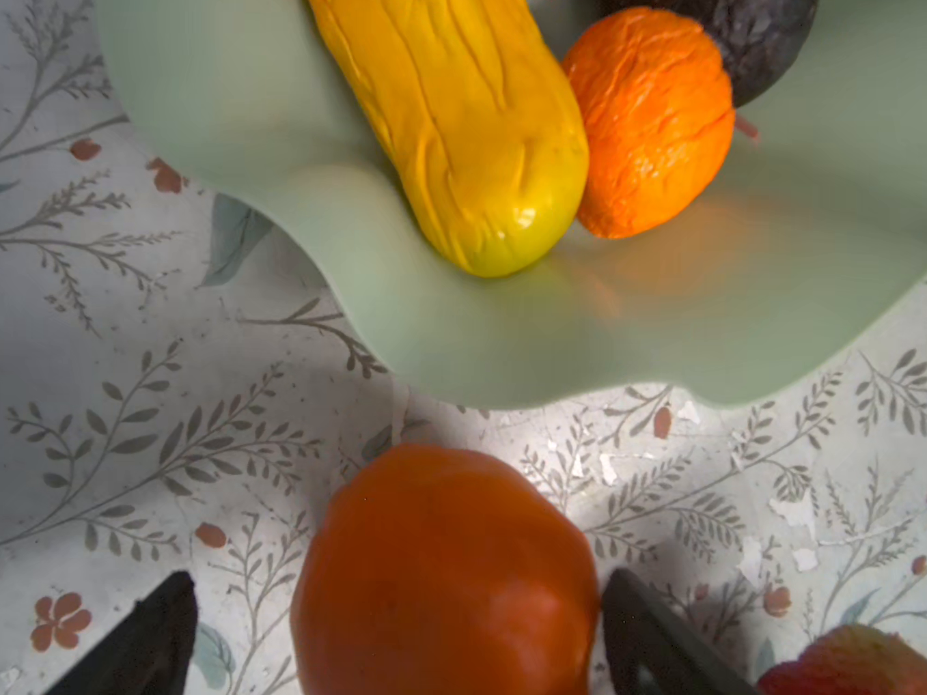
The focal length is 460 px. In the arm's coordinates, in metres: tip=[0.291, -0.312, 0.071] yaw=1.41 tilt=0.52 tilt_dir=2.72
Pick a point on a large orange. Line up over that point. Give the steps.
Large orange: at (445, 597)
Going straight down, the gripper lands at: (394, 599)
Gap right in the picture: about 0.009 m
Gap up in the picture: about 0.003 m
Picture right, in the arm's axes = (cos(yaw), sin(yaw)) = (cos(1.41), sin(1.41)) = (0.160, 0.987)
Picture up, in the arm's axes = (-sin(yaw), cos(yaw)) = (-0.987, 0.160)
Move = gap right * picture right + gap up * picture up = 0.009 * (0.160, 0.987) + 0.003 * (-0.987, 0.160) = (-0.002, 0.009) m
Goal = tip + move = (0.291, -0.312) + (-0.002, 0.009) = (0.289, -0.303) m
Distance to move = sqrt((-0.002)^2 + 0.009^2) = 0.009 m
Already lined up (within 0.02 m)? 0.009 < 0.02, so yes
